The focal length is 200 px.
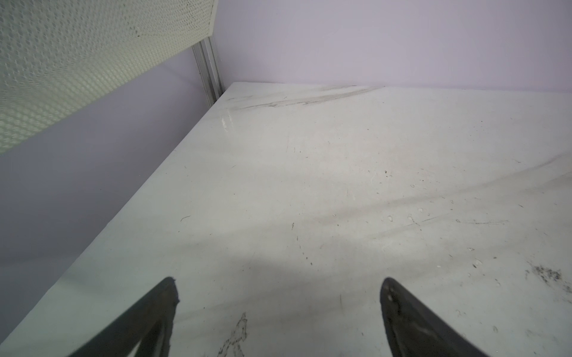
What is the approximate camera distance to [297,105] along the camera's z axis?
362 millimetres

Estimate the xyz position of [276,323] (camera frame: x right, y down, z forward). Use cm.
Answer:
(-0.3, 10.4, 15.1)

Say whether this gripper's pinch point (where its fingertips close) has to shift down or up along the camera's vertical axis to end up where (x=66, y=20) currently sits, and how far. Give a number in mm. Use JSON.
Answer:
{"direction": "up", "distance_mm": 118}

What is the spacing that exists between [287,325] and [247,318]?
3.1 cm

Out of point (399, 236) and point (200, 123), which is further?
point (200, 123)

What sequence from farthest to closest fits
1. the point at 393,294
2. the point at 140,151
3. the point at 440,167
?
the point at 140,151
the point at 440,167
the point at 393,294

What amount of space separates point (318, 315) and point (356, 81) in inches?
14.78

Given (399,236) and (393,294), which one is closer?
(393,294)

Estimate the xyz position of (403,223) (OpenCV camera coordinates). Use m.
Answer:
(0.119, 0.044, 0.195)

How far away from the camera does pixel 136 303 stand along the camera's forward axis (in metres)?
0.076

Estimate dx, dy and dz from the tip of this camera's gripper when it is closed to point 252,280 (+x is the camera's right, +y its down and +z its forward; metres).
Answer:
(-0.023, 0.033, 0.078)

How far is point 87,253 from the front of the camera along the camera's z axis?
0.665ft

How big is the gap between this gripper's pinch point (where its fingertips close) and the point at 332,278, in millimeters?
91

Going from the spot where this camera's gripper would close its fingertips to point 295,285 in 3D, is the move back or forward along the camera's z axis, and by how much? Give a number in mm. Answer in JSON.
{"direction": "forward", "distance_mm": 72}

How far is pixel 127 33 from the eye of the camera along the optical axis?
0.126m

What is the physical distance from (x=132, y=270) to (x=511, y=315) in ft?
0.997

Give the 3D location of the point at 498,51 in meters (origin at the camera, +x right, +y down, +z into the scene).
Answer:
(0.333, -0.178, 0.307)

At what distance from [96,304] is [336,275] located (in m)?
0.204

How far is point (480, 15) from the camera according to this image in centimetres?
28.8

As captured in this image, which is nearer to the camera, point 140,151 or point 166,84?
point 140,151

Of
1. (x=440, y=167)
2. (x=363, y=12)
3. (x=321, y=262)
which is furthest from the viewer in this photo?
(x=363, y=12)

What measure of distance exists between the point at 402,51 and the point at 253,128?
280mm

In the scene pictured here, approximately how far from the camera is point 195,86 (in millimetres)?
400

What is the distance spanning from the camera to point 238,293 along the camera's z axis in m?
0.166

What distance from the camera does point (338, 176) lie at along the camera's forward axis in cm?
24.3

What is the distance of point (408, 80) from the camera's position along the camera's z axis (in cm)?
36.3

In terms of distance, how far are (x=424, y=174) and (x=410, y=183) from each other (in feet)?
0.076
